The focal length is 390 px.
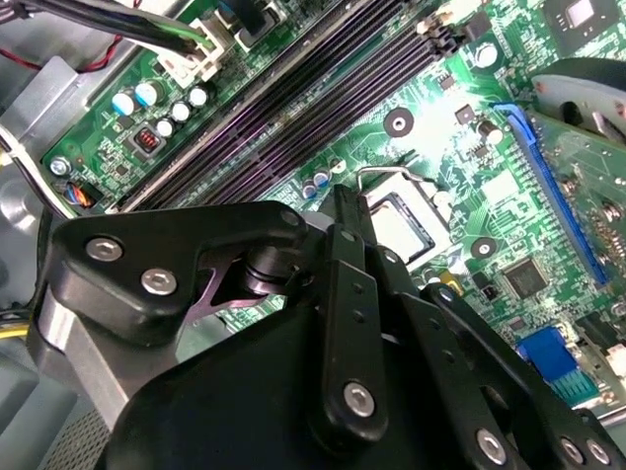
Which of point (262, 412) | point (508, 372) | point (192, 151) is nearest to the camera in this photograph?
point (262, 412)

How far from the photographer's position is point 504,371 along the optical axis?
9.8 cm

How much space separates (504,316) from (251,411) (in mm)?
184

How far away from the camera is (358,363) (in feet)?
0.234

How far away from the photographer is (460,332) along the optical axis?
11.0 cm

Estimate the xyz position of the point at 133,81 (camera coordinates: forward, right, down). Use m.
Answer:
(0.145, -0.067, -0.058)

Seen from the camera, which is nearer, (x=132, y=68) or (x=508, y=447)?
(x=508, y=447)

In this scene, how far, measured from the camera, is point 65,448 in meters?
0.182

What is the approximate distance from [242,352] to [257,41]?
0.334 feet

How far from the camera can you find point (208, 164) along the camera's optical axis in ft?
0.509

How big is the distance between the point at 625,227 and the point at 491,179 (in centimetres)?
5.5

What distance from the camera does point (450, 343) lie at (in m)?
0.090

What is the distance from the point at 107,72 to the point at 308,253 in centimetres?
11.1

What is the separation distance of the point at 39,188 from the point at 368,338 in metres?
0.149

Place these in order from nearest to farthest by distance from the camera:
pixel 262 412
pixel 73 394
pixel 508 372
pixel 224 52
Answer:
pixel 262 412 < pixel 508 372 < pixel 224 52 < pixel 73 394

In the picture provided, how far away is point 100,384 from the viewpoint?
0.069 meters

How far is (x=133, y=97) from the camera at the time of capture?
14.2cm

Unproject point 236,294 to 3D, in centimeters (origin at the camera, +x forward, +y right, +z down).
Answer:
(10.8, -2.1, 1.7)

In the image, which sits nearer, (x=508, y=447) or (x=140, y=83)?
(x=508, y=447)

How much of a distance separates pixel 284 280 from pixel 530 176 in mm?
122

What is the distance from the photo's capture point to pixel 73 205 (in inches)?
6.65

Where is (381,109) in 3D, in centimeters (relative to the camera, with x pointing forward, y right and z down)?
(15.3, 2.7, -5.0)

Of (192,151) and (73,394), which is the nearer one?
(192,151)
